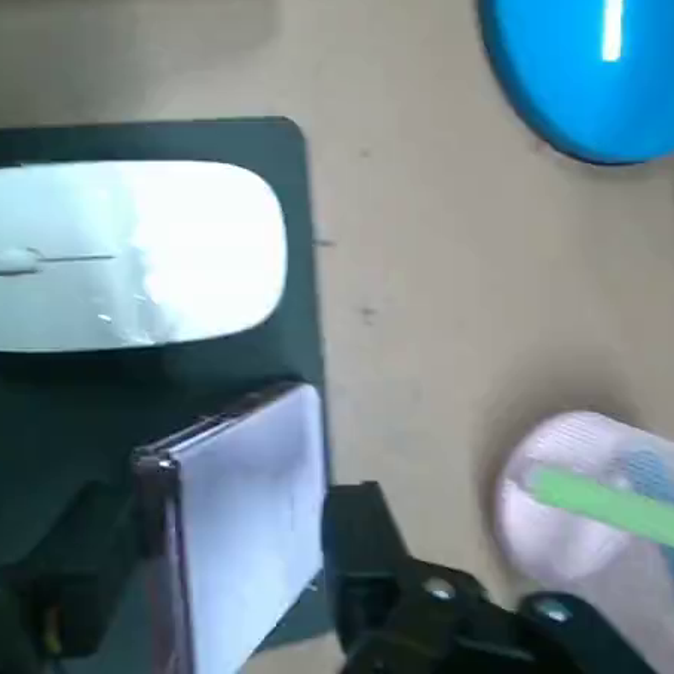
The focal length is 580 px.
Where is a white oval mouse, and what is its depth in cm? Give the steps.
Location: (74, 257)
Edge pixels: (100, 162), (108, 348)
Size in the image = sqrt((108 - 100)^2 + (348 - 162)^2) = 186 px
True size ≈ 5.6 cm
Distance = focal length * true size / size in the image = 580 * 5.6 / 186 = 17.5 cm
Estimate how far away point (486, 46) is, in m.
0.23
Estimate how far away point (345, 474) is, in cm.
23.3
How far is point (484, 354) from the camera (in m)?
0.24
